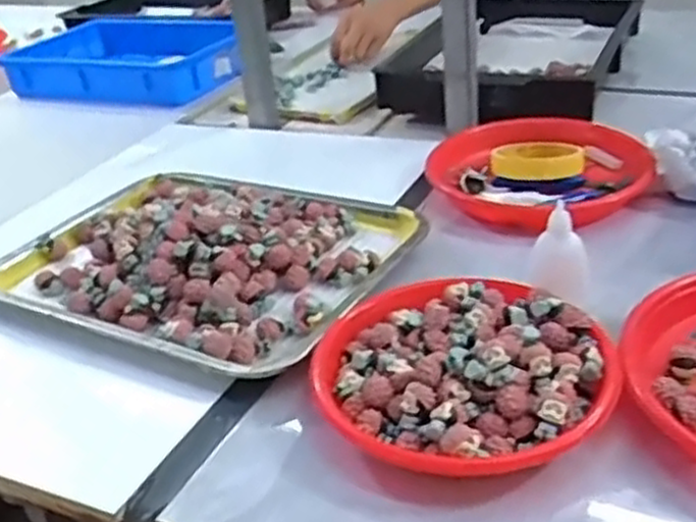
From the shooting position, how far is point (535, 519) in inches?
17.77

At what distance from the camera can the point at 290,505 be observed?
18.93 inches

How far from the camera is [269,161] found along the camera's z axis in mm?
1075

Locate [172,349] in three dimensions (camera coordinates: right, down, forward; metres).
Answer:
(-0.128, 0.064, 0.591)

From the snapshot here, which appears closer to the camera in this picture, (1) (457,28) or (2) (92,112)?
(1) (457,28)

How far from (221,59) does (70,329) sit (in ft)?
2.178

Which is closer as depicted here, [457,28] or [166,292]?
[166,292]

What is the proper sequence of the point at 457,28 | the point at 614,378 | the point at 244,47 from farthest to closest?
the point at 244,47, the point at 457,28, the point at 614,378

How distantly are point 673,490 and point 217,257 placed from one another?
1.224 ft

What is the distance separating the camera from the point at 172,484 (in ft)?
1.659

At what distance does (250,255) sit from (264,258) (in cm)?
1.3

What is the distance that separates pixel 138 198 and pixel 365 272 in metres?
0.310

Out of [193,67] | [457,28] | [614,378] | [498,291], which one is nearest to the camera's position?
[614,378]

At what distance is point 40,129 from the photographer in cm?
134.0

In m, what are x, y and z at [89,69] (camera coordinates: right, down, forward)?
(-0.384, -0.284, 1.203)

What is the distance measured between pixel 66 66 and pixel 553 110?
2.403 feet

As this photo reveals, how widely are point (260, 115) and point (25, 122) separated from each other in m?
0.512

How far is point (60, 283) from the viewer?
714 mm

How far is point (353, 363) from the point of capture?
556 mm

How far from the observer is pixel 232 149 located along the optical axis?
108.4 centimetres

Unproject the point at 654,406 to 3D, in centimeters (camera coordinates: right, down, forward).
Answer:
(18.6, 8.8, 48.6)

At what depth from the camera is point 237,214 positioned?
72.0 cm

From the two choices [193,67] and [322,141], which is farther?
[193,67]
